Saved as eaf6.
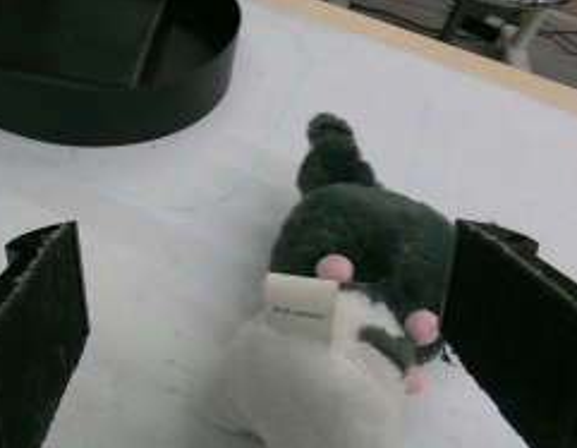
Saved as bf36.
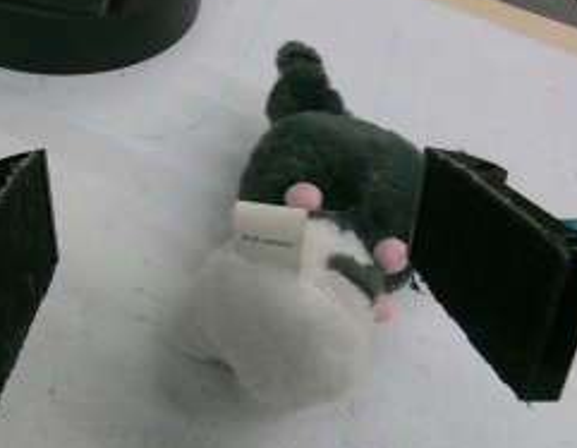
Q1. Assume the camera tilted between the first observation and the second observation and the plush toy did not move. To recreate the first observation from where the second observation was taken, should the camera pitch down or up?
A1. Up

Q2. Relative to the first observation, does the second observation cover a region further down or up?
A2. Down

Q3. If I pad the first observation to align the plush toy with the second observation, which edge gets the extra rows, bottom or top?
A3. Bottom

